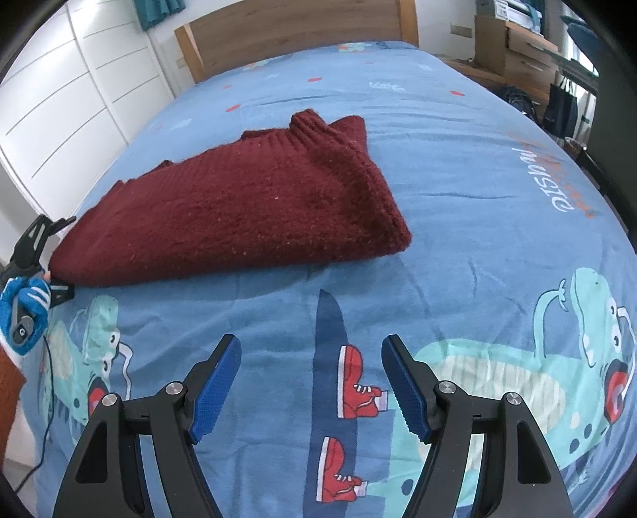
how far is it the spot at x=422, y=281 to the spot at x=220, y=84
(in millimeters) 1180 millimeters
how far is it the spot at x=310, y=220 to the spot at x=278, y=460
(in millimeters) 165 millimeters
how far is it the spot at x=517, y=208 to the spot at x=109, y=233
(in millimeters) 490 millimeters
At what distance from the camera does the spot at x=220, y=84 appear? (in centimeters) 79.9 centimeters
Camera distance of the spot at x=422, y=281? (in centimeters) 16.3 centimeters
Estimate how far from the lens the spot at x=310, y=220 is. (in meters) 0.176 meters
